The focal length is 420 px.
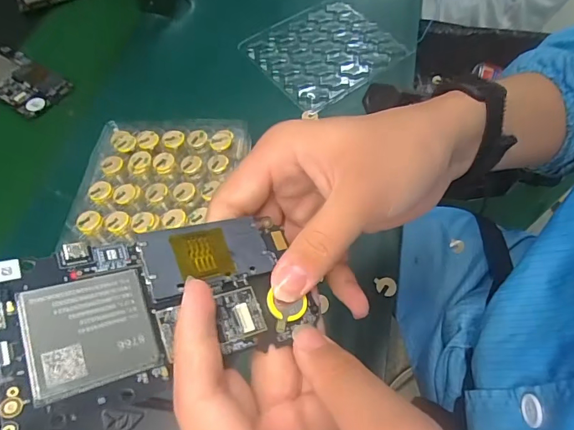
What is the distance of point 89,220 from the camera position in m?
0.38

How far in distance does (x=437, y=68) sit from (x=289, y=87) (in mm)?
441

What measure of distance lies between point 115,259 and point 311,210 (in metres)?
0.11

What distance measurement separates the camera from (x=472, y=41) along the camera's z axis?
753 mm

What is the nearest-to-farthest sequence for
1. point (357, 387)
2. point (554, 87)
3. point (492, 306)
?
1. point (357, 387)
2. point (554, 87)
3. point (492, 306)

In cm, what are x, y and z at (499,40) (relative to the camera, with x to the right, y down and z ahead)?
(40.0, -32.8, 75.2)

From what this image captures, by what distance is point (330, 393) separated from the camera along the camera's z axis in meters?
0.17

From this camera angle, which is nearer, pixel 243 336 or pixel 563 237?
pixel 243 336

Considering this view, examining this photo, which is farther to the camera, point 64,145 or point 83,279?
point 64,145

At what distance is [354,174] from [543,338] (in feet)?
0.64

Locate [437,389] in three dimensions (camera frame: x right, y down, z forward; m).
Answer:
(0.159, 0.185, 0.425)

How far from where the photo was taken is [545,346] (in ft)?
0.89

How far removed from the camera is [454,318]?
0.43 m

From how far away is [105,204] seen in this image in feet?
1.31

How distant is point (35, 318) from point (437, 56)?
792mm

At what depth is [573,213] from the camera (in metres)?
0.29

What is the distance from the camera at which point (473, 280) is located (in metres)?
0.49

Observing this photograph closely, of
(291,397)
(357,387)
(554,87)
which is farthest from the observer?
(554,87)

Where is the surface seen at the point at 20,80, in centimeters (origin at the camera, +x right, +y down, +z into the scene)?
(-30.9, -15.8, 52.9)

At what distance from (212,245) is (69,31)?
505 mm

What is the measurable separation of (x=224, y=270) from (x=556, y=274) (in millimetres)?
241

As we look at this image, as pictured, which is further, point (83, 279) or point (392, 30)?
point (392, 30)

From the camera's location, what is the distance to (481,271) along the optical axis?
49.4cm
